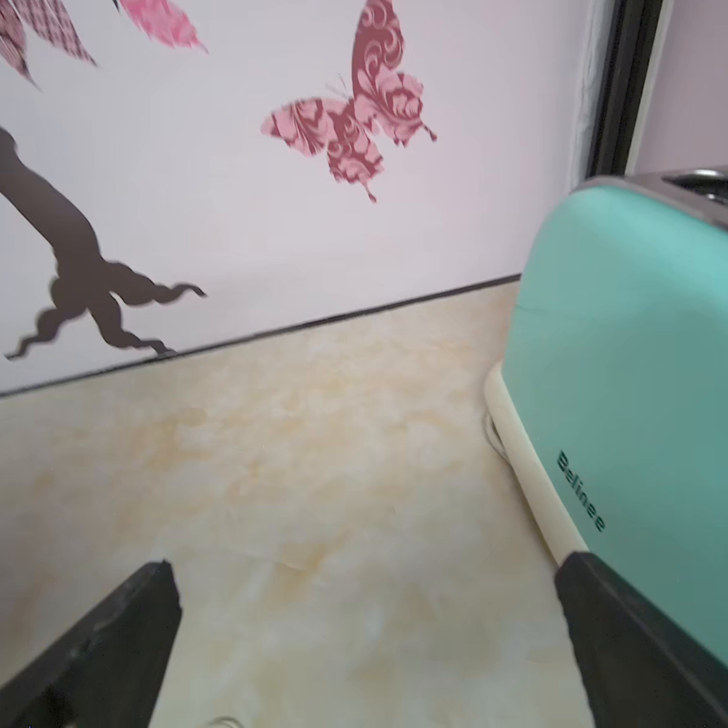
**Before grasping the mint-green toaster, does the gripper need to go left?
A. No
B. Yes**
A

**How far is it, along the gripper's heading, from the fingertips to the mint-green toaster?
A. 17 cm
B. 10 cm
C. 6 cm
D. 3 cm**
C

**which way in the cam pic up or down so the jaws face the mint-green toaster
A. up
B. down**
A

